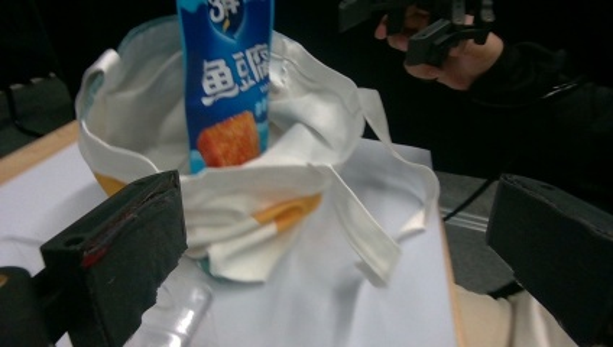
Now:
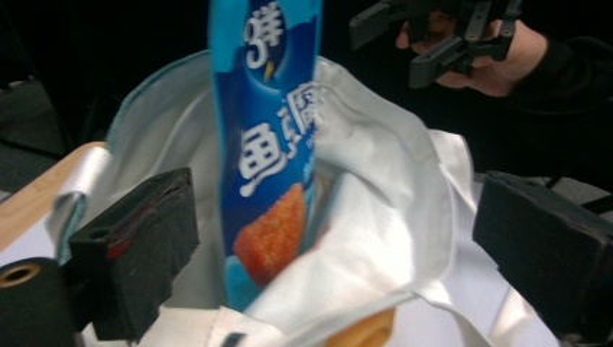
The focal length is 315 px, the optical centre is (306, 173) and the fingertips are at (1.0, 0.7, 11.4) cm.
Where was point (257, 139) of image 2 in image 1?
[216, 69]
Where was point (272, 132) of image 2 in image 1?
[228, 67]
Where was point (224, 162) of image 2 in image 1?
[189, 74]
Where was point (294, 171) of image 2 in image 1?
[246, 101]
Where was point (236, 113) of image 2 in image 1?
[199, 46]
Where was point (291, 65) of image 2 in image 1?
[248, 29]
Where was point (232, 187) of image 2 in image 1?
[194, 94]
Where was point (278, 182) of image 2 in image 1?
[232, 105]
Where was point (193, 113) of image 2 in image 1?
[176, 63]
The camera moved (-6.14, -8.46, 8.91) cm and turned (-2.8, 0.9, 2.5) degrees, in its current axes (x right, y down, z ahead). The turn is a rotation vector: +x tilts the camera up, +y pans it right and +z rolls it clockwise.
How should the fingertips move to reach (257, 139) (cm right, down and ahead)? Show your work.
Same point in image 1: (216, 69)
Lens distortion: small
Without the rotation = (216, 69) rotated by (2.8, -0.9, -2.5) degrees = (204, 55)
Parallax in y = 55 - 139 = -84 px
Pixels from centre = 55 - 173 = -118 px
Depth = (focal length * move down - pixels from centre * move ahead) / parallax = (315 * (-8.46) - (-118) * 8.91) / (-84) = (-2664.9 - (-1051.38)) / (-84) = -1613.52 / (-84) = 19.2 cm
Right of the camera = (x - centre x) * depth / focal length = (257 - 306) * 19.2 / 315 = -3.0 cm
Down from the camera = (y - centre y) * depth / focal length = (139 - 173) * 19.2 / 315 = -2.1 cm
Offset = (right, down, depth) - fingertips = (-3.0, -2.1, 19.2) - (1.0, 0.7, 11.4) = (-4.0, -2.8, 7.8) cm
Would closing now pinch that exact spot? no
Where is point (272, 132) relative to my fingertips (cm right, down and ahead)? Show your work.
Same point in image 1: (228, 67)
Lens distortion: small
Without the rotation = (228, 67) rotated by (2.8, -0.9, -2.5) degrees = (216, 53)
Parallax in y = 53 - 132 = -79 px
Pixels from centre = 53 - 173 = -120 px
Depth = (focal length * move down - pixels from centre * move ahead) / parallax = (315 * (-8.46) - (-120) * 8.91) / (-79) = (-2664.9 - (-1069.2)) / (-79) = -1595.7 / (-79) = 20.2 cm
Right of the camera = (x - centre x) * depth / focal length = (272 - 306) * 20.2 / 315 = -2.2 cm
Down from the camera = (y - centre y) * depth / focal length = (132 - 173) * 20.2 / 315 = -2.6 cm
Offset = (right, down, depth) - fingertips = (-2.2, -2.6, 20.2) - (1.0, 0.7, 11.4) = (-3.2, -3.3, 8.8) cm
Would closing now pinch that exact spot? no
